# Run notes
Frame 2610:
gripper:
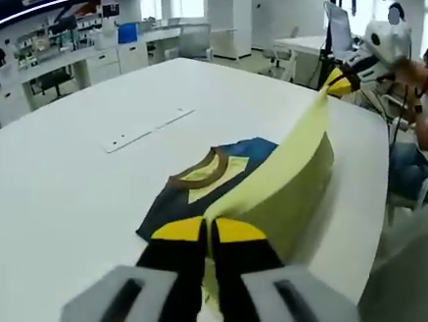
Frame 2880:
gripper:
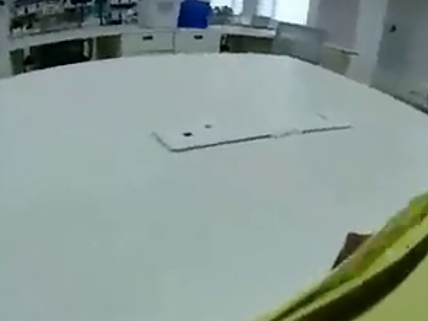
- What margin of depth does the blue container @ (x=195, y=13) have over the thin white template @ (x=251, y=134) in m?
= 1.946
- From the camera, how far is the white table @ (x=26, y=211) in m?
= 0.209
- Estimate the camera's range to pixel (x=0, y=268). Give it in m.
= 0.156
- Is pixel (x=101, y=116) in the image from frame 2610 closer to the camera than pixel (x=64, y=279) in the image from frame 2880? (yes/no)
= No.
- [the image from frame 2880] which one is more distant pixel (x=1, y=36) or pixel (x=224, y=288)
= pixel (x=1, y=36)
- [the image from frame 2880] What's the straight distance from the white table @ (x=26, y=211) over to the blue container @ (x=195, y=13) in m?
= 2.441
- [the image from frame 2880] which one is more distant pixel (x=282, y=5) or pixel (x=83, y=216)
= pixel (x=282, y=5)
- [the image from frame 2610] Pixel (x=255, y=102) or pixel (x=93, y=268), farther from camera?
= pixel (x=255, y=102)
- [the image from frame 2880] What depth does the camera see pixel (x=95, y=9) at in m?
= 5.111
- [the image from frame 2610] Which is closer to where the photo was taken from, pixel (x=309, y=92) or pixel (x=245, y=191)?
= pixel (x=245, y=191)
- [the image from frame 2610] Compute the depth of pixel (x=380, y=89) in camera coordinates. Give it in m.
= 0.258
